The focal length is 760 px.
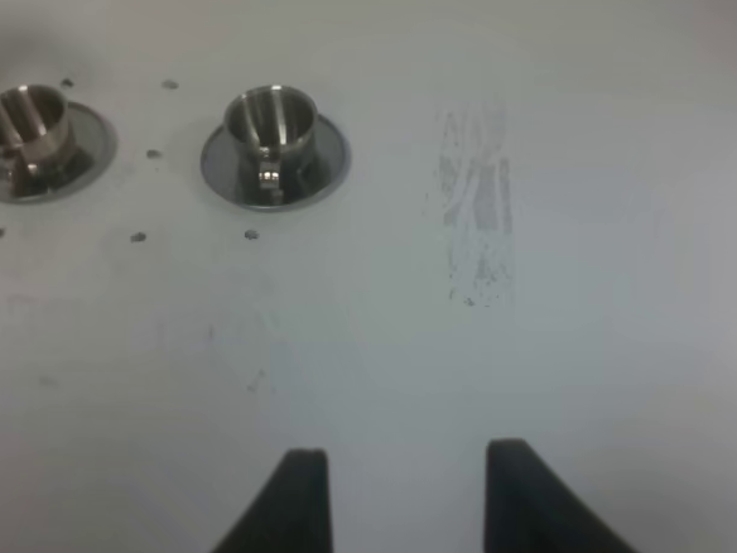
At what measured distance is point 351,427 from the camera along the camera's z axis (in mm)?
386

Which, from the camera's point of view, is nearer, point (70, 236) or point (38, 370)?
point (38, 370)

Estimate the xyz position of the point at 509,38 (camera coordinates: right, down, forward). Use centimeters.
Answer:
(10.8, -18.2, 59.0)

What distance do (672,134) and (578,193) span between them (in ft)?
0.291

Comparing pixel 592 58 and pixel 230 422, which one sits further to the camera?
pixel 592 58

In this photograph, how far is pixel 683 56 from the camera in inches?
22.40

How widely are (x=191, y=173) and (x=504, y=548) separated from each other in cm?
43.8

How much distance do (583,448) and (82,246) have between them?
1.026 feet

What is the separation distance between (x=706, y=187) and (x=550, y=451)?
218 millimetres

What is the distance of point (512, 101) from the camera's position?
0.543m

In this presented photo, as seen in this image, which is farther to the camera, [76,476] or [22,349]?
[22,349]

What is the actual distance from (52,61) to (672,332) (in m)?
0.479

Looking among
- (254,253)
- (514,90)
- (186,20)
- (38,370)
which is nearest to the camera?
(38,370)

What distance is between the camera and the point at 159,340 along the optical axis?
16.66 inches

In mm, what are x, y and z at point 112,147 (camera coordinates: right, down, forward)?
(-174, -88, 523)

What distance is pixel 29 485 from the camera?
371mm

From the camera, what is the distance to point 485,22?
23.77 inches

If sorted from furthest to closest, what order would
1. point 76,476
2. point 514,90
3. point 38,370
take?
point 514,90 → point 38,370 → point 76,476

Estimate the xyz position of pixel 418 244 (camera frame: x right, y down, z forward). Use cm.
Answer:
(3.0, -2.0, 46.2)

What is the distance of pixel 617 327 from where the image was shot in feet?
1.378

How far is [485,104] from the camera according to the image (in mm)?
542

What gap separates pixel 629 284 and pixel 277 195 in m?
0.218

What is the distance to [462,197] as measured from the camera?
1.594 ft
